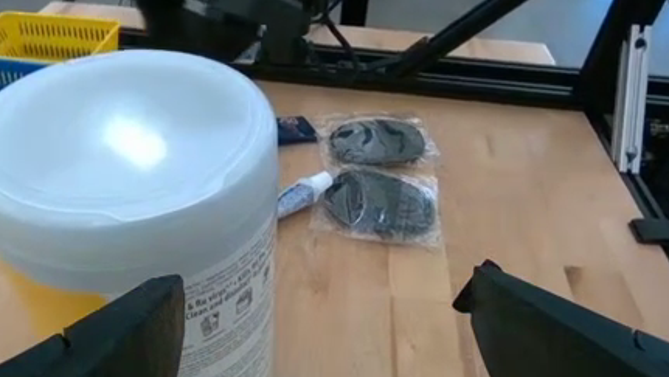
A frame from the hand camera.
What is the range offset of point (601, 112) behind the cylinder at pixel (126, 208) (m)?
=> 0.473
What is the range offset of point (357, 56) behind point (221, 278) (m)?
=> 0.464
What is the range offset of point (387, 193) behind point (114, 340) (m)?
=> 0.388
